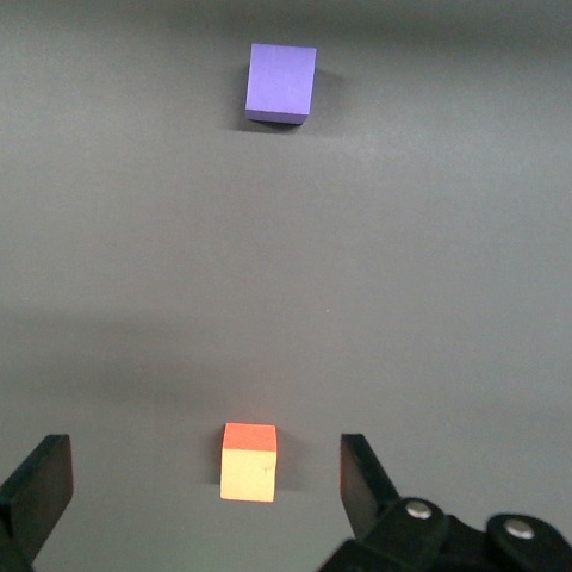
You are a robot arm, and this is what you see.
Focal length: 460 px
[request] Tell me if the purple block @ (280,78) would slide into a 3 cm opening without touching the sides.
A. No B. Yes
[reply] A.
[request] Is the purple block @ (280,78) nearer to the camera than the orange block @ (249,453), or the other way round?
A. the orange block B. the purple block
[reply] B.
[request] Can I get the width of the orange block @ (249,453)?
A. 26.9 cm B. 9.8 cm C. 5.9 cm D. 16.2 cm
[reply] C.
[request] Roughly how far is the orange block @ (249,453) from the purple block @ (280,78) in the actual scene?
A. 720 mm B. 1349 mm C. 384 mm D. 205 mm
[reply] C.
